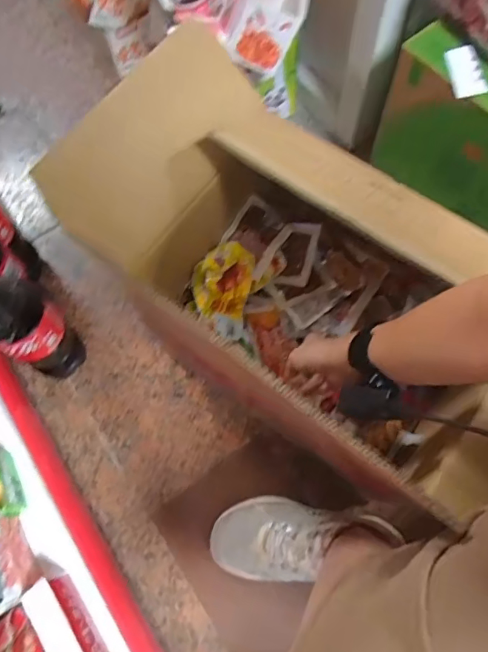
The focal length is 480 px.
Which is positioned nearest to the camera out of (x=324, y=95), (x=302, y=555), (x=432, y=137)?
(x=302, y=555)

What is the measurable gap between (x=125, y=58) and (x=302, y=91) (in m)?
0.36

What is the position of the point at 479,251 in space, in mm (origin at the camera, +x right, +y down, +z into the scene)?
(257, -81, 529)

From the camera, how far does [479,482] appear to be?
1.578 ft

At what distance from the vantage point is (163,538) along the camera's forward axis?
0.70 meters

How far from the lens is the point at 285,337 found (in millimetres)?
734

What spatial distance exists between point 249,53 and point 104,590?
77.2 cm

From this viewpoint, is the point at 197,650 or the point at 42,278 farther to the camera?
the point at 42,278

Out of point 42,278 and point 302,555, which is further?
point 42,278

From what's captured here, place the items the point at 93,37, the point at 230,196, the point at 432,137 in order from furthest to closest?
the point at 93,37
the point at 230,196
the point at 432,137

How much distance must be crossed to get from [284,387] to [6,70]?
3.517 feet

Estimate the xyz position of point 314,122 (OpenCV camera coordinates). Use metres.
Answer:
(0.133, -0.386, 0.917)

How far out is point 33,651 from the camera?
51.2 cm

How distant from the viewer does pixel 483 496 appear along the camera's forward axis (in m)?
0.48

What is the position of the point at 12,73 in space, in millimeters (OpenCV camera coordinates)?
(-507, -552, 1058)

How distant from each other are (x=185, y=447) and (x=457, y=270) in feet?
1.54

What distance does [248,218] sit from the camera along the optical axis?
29.24 inches

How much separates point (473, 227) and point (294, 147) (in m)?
0.23

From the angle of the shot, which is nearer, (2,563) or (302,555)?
(2,563)

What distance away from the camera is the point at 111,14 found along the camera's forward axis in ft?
2.79

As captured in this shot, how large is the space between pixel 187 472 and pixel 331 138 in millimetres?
660

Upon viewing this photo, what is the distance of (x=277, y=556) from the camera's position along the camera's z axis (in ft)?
2.04

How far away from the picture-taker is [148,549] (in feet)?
2.27
